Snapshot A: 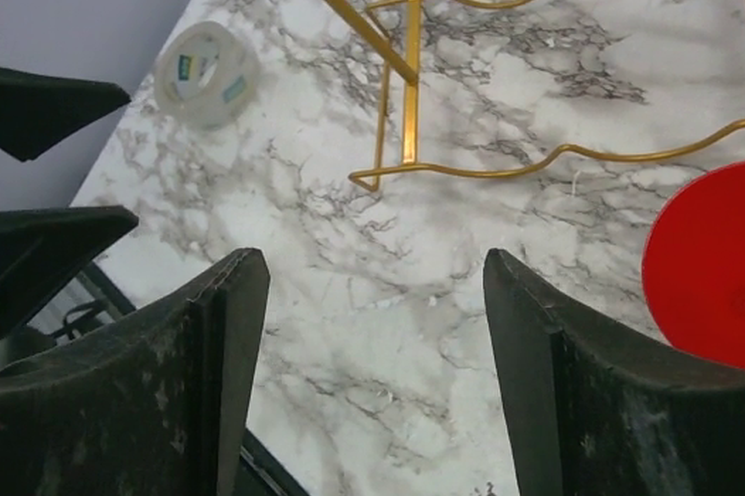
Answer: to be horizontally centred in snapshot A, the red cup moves left.
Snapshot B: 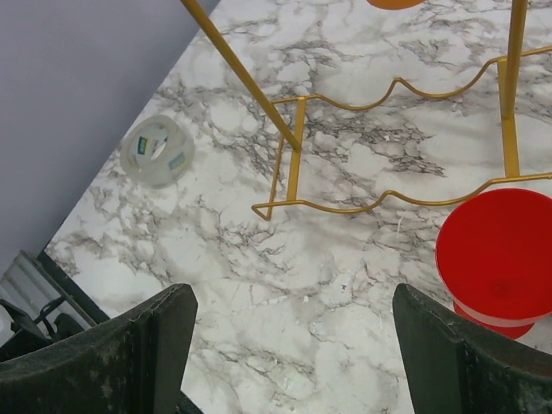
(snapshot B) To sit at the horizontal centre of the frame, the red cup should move left.
